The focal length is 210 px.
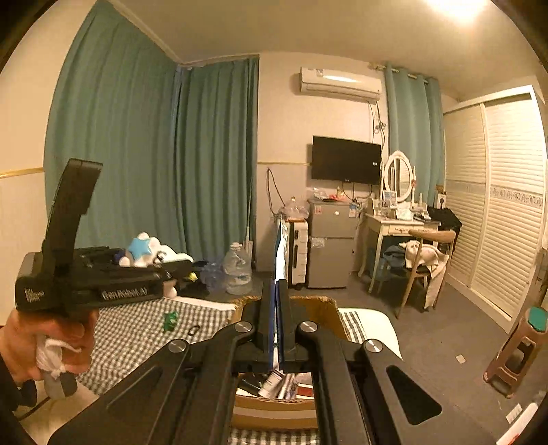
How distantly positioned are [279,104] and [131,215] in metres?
1.759

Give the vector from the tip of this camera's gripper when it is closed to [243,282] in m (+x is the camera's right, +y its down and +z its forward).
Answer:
(-0.265, 0.421, 1.660)

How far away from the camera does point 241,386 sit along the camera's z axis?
1.129ft

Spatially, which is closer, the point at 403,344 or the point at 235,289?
the point at 403,344

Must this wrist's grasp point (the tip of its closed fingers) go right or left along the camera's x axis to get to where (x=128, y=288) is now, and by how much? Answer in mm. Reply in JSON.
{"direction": "left", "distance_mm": 96}

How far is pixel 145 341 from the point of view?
1.535 feet

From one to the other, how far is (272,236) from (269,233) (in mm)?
38

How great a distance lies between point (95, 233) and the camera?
1.007 meters

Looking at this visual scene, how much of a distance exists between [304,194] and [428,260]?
133.1 cm

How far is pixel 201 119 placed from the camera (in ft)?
6.629

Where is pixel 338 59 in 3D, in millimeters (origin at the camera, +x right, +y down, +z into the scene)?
(739, -1939, 1740)

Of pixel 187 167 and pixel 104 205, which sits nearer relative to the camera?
pixel 104 205

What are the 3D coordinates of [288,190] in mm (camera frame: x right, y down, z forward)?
(148, -399, 2114)

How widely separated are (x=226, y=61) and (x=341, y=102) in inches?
55.69

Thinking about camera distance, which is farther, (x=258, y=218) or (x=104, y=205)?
(x=258, y=218)

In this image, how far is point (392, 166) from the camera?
1903mm

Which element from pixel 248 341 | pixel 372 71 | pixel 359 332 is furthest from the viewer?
pixel 372 71

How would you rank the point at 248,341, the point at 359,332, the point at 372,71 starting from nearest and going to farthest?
the point at 248,341, the point at 359,332, the point at 372,71

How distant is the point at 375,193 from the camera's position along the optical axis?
79.84 inches

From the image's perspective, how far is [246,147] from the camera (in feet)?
6.776

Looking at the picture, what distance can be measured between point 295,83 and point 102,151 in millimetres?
1918

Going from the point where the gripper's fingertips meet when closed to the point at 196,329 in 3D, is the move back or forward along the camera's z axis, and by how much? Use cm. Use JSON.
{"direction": "forward", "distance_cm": 42.2}

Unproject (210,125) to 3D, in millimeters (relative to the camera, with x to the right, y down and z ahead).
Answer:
(-690, -1140, 2040)

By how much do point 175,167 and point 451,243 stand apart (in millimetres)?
2765

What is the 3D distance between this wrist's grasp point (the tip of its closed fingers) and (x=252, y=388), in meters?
0.355

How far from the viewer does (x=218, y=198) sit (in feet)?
7.245

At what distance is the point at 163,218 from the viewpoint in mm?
2007
